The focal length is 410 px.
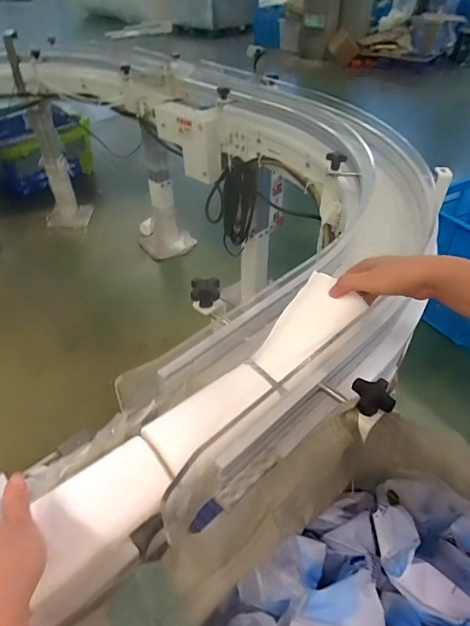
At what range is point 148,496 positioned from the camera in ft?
1.28

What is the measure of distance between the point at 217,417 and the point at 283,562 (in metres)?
0.19

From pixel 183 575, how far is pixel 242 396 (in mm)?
186

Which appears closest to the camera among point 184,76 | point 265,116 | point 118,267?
point 265,116

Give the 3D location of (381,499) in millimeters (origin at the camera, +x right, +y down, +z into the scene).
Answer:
(206, 263, 581)

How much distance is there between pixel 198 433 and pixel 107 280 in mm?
1839

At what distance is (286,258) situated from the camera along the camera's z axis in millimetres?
2184

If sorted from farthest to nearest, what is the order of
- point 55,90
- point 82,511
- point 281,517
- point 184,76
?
point 55,90, point 184,76, point 281,517, point 82,511

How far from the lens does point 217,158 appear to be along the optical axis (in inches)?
60.03

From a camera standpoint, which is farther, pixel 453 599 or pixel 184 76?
pixel 184 76

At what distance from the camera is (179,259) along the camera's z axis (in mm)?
2202

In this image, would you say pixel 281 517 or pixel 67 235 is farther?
pixel 67 235

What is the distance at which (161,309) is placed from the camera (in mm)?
2162

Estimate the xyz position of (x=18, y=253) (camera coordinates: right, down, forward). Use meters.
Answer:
(-1.146, -0.317, 2.181)

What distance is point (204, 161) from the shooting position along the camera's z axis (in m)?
1.50

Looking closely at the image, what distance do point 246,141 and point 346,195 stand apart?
0.56m

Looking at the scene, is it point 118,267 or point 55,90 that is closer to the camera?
point 55,90

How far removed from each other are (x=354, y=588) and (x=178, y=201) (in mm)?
1933

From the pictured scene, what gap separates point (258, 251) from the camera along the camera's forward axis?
174.4 centimetres

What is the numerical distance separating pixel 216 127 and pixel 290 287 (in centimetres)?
107.6

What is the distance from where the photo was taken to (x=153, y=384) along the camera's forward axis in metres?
0.48

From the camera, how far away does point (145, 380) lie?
469 mm

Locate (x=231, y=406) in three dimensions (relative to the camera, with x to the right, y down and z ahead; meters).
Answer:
(-0.003, 0.106, 0.467)
